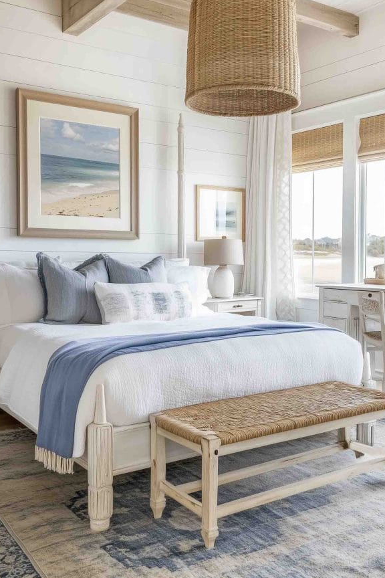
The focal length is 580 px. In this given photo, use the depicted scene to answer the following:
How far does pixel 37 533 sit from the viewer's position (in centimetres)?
219

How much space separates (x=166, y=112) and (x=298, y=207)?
1.59 m

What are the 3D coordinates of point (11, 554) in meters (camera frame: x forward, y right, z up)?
(2.03, -0.63, -0.92)

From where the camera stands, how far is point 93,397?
228 cm

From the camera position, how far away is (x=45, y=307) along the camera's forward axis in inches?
146

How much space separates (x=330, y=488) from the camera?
2629mm

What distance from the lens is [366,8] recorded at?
15.5 ft

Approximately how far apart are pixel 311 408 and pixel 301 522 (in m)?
0.45

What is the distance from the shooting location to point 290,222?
210 inches

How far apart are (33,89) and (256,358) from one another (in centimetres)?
289

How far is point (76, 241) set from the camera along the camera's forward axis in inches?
181

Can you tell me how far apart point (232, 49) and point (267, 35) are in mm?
150

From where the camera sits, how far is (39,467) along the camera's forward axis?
2.88 metres

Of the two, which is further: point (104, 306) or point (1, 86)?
point (1, 86)

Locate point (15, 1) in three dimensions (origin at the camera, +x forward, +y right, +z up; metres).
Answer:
(4.27, -1.33, 2.15)

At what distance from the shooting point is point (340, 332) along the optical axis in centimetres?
325

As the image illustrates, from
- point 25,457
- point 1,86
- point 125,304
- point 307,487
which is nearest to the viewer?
point 307,487

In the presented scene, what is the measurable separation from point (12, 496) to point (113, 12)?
3.86m

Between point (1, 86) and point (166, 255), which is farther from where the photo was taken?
point (166, 255)

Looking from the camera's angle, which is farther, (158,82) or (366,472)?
(158,82)

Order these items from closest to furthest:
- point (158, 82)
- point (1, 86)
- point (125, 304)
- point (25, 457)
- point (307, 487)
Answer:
1. point (307, 487)
2. point (25, 457)
3. point (125, 304)
4. point (1, 86)
5. point (158, 82)

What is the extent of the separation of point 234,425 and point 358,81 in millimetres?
3736

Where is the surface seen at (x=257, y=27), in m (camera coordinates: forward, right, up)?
(2.28, 0.26, 1.04)
